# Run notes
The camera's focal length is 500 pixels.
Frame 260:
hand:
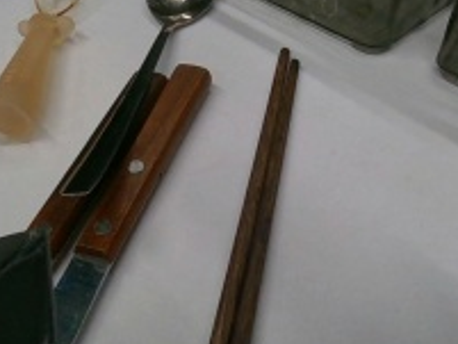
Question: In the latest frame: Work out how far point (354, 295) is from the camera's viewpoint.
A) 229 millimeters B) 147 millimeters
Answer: B)

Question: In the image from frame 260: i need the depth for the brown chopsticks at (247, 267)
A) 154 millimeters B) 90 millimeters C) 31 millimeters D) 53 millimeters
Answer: A)

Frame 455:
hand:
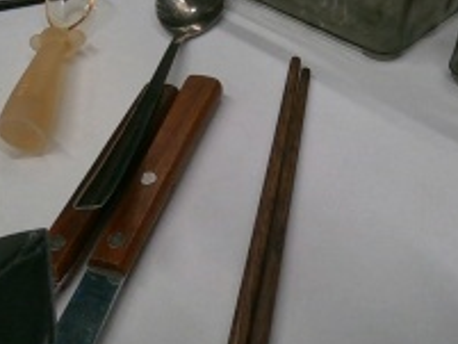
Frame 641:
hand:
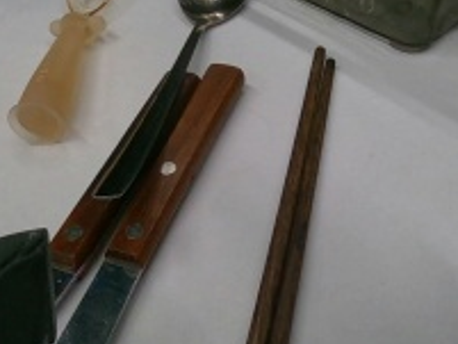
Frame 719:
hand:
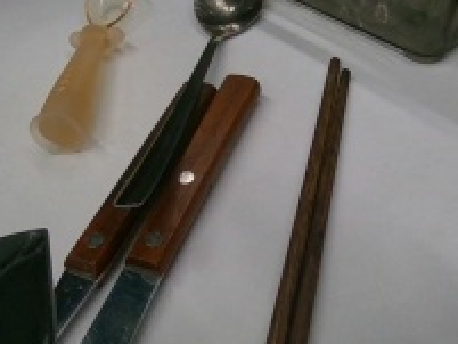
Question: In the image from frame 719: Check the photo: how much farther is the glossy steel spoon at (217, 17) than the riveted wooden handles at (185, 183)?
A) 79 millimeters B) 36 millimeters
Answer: A)

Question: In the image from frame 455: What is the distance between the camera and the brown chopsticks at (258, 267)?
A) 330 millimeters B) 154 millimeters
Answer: B)

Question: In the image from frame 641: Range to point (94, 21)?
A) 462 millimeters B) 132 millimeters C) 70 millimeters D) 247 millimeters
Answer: D)

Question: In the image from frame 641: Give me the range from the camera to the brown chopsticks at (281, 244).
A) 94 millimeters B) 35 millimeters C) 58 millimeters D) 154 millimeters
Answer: D)

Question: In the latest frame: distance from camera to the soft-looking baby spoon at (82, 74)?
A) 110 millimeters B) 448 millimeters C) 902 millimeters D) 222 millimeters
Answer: D)

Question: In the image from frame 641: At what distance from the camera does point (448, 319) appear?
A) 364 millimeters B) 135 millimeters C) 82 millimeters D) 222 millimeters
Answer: B)

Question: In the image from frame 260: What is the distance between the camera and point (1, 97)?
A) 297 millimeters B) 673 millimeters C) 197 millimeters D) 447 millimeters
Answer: C)

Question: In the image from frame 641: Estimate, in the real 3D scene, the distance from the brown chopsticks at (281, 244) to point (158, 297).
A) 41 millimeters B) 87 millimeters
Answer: A)

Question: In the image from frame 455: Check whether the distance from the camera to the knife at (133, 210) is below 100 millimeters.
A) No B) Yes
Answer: A)

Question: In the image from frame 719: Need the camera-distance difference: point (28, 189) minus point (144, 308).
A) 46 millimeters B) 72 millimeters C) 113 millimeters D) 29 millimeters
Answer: A)

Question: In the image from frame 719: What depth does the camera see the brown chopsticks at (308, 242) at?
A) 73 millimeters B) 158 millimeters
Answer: B)

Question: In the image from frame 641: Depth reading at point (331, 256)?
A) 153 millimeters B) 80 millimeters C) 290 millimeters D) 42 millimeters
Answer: A)

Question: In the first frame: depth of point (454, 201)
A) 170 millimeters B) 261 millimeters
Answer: A)

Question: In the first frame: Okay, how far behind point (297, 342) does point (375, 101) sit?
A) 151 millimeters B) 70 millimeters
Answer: B)

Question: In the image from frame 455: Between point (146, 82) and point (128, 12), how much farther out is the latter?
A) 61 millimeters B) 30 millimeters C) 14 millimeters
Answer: A)

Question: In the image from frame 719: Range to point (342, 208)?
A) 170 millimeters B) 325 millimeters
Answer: A)

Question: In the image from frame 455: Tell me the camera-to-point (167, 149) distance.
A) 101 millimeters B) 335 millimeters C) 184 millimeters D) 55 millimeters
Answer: C)

